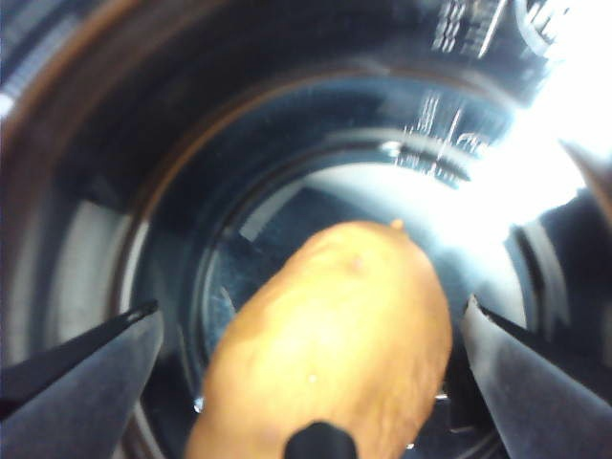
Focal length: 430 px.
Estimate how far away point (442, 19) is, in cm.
13.4
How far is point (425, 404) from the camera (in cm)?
10.6
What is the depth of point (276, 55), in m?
0.149
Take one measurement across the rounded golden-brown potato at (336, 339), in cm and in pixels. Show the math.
Real size: about 6.0 cm
Edges: (221, 339), (450, 339)
Apparent size = 450 - 221 = 229 px
